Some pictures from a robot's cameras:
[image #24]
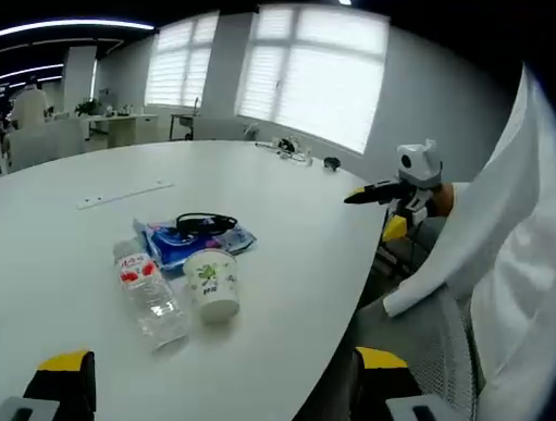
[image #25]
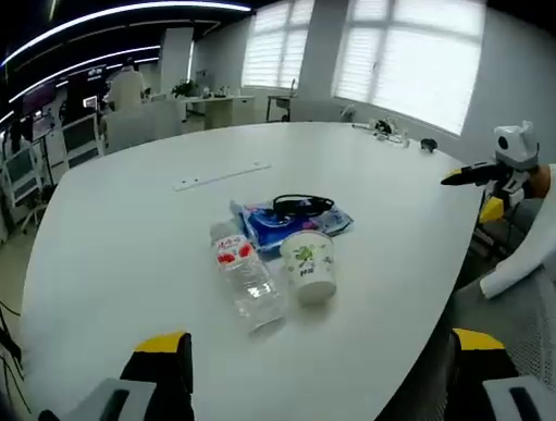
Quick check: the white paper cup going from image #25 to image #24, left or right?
left
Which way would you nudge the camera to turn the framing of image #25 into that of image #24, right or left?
right
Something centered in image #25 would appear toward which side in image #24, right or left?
left
